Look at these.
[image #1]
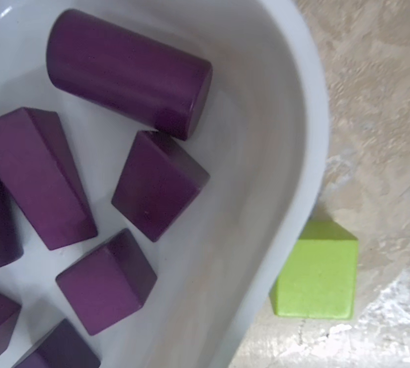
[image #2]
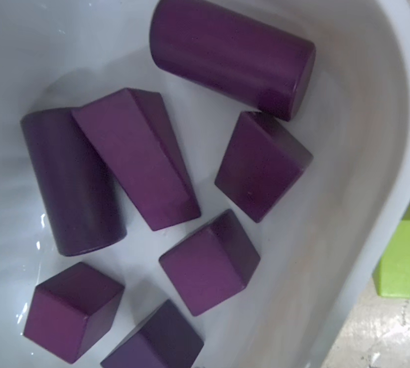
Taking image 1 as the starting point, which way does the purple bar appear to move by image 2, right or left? Right
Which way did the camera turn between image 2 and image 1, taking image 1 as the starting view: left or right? Left
